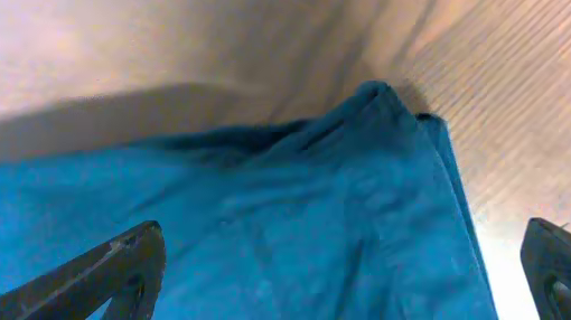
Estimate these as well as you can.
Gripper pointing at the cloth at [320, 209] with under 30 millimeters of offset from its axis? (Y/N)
N.
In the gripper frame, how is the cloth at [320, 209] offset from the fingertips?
Left 12 millimeters; down 61 millimeters; forward 92 millimeters.
